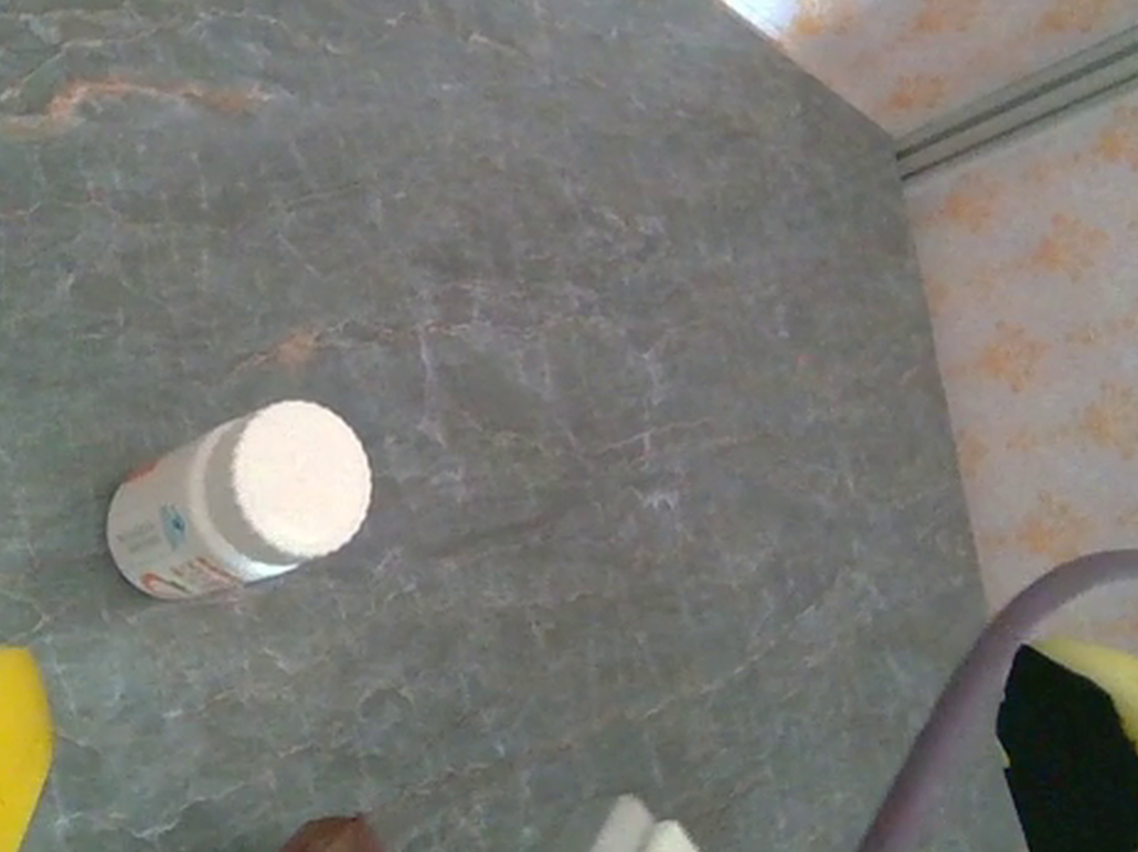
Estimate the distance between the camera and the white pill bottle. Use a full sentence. The distance from the camera to the white pill bottle comes out to 239 millimetres.
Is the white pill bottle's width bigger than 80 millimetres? No.
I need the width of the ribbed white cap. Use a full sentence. The physical width of the ribbed white cap comes out to 40 millimetres.
